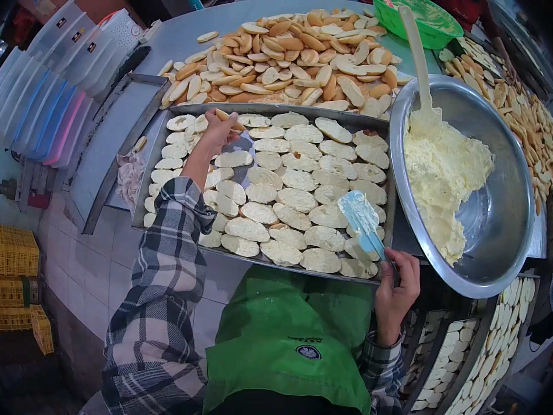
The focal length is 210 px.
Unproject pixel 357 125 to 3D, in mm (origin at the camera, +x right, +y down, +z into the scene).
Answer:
(195, -196, 454)

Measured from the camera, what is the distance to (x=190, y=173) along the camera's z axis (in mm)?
354

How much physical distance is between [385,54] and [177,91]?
689 millimetres

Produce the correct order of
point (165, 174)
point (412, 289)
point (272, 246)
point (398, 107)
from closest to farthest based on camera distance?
1. point (412, 289)
2. point (398, 107)
3. point (272, 246)
4. point (165, 174)

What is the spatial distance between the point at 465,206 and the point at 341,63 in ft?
1.73

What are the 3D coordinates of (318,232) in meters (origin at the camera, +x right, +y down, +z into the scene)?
(0.085, 0.049, 0.424)

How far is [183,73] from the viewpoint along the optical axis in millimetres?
574

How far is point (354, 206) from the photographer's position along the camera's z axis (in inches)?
11.25

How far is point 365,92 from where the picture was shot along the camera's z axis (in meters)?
0.49

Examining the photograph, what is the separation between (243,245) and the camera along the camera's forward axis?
0.44 meters

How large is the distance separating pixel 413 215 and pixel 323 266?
20.6 cm

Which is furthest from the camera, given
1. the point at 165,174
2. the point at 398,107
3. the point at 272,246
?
the point at 165,174

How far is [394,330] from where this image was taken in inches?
9.50

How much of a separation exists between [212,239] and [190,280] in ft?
0.70

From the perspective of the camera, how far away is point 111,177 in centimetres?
53.3

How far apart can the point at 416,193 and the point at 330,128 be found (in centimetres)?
25.7

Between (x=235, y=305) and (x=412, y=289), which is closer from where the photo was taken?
(x=412, y=289)

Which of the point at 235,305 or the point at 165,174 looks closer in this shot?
the point at 235,305

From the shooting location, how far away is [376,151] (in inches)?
17.56

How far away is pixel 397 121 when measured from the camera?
317 millimetres

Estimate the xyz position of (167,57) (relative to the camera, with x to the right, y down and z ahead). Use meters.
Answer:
(-0.469, -0.666, 0.669)

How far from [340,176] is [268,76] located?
1.116 ft
